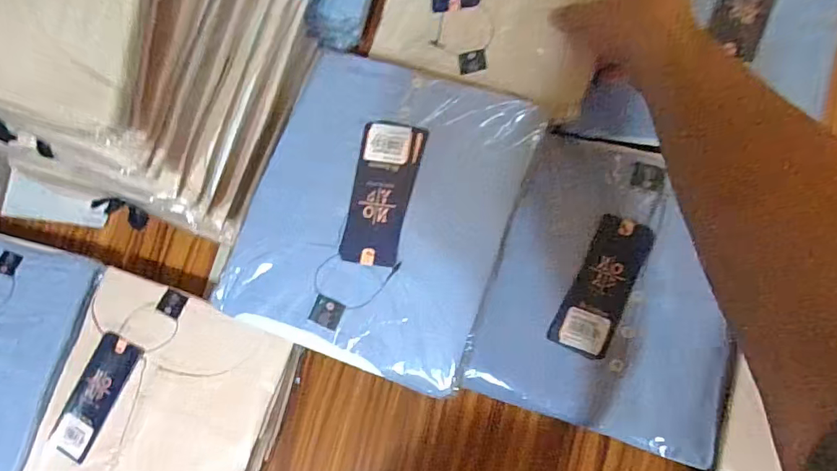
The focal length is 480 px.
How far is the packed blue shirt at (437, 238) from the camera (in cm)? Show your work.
Opposite edges: (426, 76), (330, 357)
Real span ≈ 24.0 cm
Apparent span = √((426 − 330)² + (357 − 76)²) = 297 px
Depth = focal length × real span / apparent span = 480 × 24.0 / 297 = 38.8 cm
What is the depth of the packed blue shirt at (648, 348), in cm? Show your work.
Opposite edges: (659, 157), (569, 424)
Real span ≈ 24.4 cm
Apparent span = √((659 − 569)² + (424 − 157)²) = 282 px
Depth = focal length × real span / apparent span = 480 × 24.4 / 282 = 41.5 cm
